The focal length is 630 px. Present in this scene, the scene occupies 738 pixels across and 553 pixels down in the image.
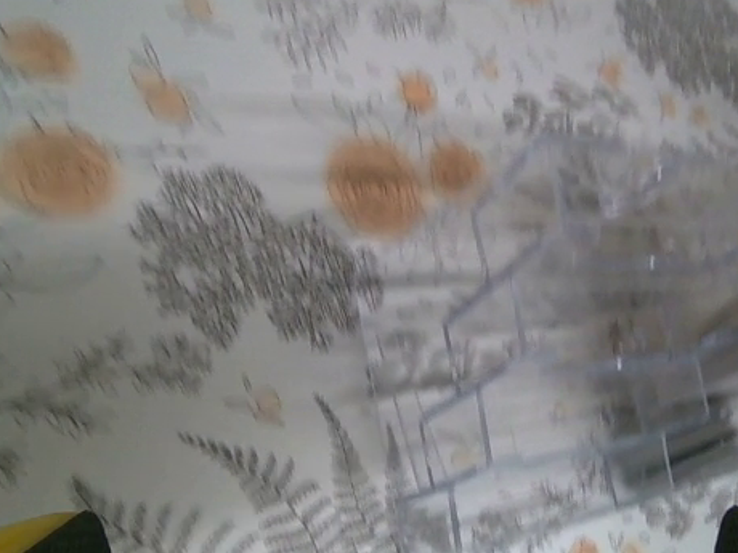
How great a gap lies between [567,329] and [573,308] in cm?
1.1

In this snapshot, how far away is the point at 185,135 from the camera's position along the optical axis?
20.9 centimetres

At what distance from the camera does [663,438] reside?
0.247 metres

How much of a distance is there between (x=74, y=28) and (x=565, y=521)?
0.240m

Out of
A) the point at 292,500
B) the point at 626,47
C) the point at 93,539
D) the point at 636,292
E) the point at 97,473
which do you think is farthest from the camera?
the point at 626,47

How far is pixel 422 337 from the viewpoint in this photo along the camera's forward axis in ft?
0.742

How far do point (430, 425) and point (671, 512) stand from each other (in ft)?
0.413

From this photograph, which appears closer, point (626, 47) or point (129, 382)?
point (129, 382)

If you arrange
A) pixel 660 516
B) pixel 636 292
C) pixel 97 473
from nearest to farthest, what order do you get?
1. pixel 97 473
2. pixel 660 516
3. pixel 636 292

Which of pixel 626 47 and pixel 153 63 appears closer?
pixel 153 63

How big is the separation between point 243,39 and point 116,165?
0.234 ft

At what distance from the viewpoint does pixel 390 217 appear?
237mm

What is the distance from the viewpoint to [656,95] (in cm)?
35.6

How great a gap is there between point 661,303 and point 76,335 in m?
0.254

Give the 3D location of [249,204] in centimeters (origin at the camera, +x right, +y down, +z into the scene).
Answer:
(-3.9, -2.4, 21.2)

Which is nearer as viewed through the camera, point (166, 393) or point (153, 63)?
point (166, 393)

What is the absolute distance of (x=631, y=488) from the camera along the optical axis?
9.81 inches

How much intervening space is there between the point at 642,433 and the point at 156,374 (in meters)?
0.202

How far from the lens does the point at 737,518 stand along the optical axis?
0.272ft

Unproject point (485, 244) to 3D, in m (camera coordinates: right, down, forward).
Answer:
(0.048, -0.013, 0.256)

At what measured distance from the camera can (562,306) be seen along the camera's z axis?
0.265 meters

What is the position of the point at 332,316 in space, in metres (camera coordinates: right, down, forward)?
(-0.012, 0.014, 0.212)

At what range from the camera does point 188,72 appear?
0.713 ft
